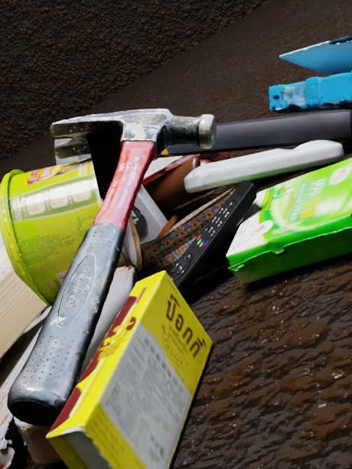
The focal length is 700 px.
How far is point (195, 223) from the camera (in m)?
0.634
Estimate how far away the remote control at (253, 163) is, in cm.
60.7
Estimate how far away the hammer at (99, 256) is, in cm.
51.0
